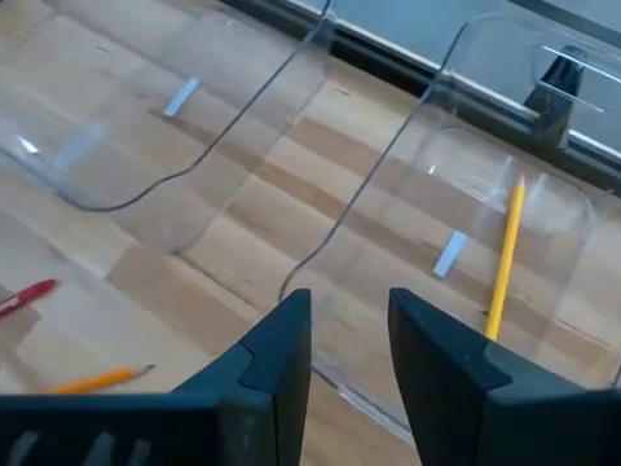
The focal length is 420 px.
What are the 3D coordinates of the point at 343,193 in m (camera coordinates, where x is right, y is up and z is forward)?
(0.027, 0.032, 0.345)

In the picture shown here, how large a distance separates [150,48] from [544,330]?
1.373 feet

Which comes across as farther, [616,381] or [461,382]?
[616,381]

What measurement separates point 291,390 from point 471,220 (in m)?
0.298

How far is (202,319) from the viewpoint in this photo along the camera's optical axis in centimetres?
30.9

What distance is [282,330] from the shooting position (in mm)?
79

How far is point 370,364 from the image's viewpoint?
0.298 meters

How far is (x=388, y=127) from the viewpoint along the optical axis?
368 millimetres

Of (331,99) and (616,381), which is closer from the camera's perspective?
(616,381)

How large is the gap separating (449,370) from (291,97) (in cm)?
34.5

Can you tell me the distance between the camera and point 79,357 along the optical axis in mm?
299

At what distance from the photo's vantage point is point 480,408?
0.060 metres

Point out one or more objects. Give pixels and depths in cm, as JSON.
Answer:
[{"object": "long yellow pencil", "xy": [506, 259], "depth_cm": 31.9}]

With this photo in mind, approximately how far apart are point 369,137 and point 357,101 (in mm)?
39

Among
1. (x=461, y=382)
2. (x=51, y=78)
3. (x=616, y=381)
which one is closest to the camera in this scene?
(x=461, y=382)

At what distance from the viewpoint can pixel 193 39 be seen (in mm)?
405

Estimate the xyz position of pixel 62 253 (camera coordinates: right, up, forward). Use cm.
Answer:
(-19.3, -1.6, 32.7)

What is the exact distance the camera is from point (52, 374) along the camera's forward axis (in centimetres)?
29.5
